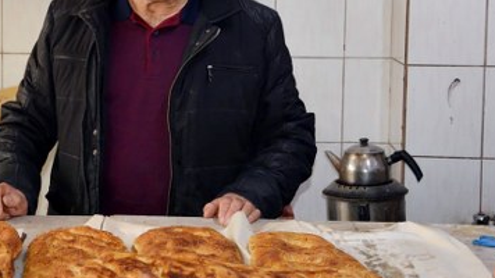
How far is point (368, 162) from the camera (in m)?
2.629
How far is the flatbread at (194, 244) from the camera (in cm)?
153.5
